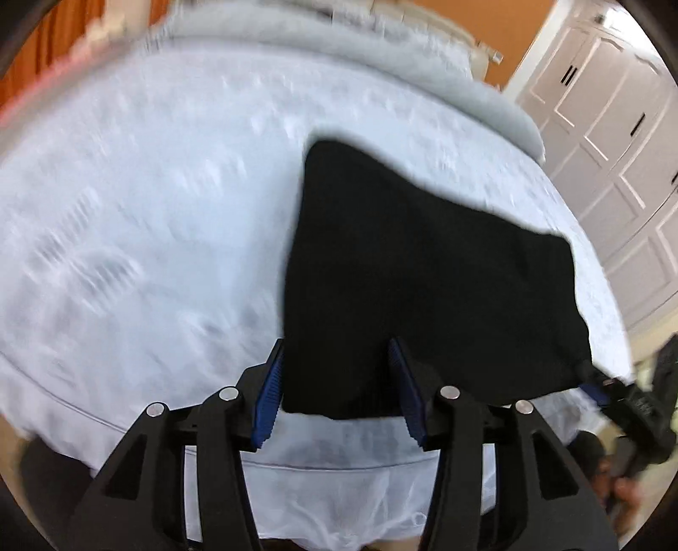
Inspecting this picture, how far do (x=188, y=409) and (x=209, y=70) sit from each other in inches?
26.29

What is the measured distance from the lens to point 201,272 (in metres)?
0.178

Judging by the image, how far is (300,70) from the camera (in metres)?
0.515

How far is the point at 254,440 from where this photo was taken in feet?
0.205

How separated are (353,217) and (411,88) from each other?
2.763 feet

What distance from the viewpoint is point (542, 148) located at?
79.3 cm

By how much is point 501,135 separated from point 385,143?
830mm

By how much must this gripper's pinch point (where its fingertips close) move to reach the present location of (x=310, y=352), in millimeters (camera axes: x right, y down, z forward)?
(-14, 7, 6)

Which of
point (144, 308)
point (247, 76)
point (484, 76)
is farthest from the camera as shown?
point (484, 76)

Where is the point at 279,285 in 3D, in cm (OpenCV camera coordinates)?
(-4.3, 0.8, 19.3)

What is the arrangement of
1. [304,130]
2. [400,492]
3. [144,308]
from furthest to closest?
[304,130], [144,308], [400,492]

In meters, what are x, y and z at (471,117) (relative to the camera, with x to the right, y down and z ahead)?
(0.526, -0.618, 0.782)

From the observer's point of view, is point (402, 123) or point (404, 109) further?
point (404, 109)

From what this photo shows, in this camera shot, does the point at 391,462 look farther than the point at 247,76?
No

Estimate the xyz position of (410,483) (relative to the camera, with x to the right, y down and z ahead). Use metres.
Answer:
(0.050, 0.143, 0.132)

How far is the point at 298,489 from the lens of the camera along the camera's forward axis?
0.383ft

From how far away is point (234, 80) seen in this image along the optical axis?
1.282ft

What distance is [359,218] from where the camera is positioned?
0.193 meters

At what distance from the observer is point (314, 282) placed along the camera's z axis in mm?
159

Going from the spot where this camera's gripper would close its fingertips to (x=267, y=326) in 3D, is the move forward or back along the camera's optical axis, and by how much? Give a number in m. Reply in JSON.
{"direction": "forward", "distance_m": 0.043}

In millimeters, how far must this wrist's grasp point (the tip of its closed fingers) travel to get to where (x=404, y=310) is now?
58

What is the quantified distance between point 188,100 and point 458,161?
0.506m

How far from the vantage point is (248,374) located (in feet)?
0.294

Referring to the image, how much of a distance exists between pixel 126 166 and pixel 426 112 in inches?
26.90

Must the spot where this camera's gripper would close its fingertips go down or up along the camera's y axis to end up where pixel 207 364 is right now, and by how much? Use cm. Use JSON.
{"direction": "down", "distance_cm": 2.3}

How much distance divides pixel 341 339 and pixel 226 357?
77 mm
